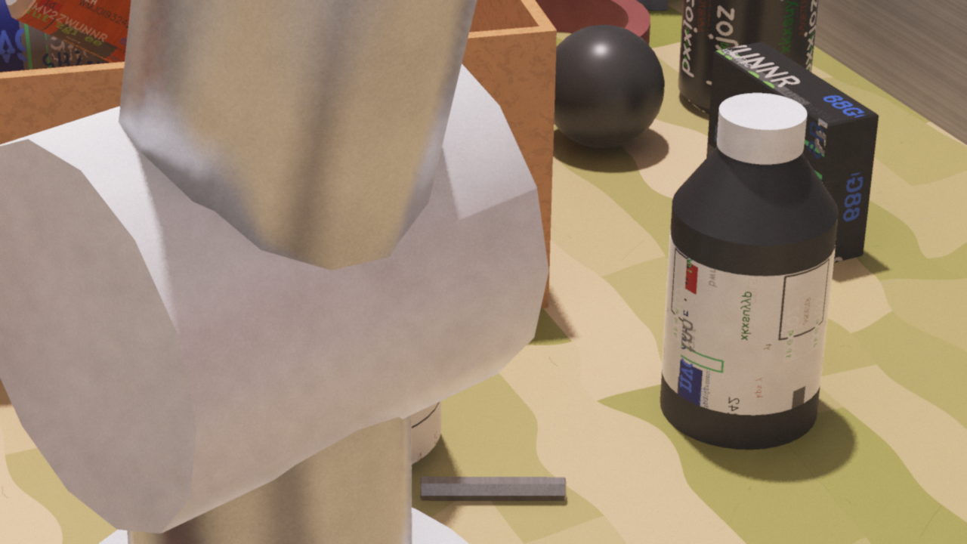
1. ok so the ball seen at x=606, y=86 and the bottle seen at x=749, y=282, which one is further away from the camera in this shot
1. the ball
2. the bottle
1
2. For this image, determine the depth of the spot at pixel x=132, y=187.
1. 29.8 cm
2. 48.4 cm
2
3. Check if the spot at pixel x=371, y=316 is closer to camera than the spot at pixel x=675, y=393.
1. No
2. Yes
2
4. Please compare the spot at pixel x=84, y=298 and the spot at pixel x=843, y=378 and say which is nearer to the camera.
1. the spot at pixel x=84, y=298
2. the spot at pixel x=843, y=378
1
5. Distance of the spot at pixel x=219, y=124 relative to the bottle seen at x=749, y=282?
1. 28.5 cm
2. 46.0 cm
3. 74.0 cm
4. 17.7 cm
1
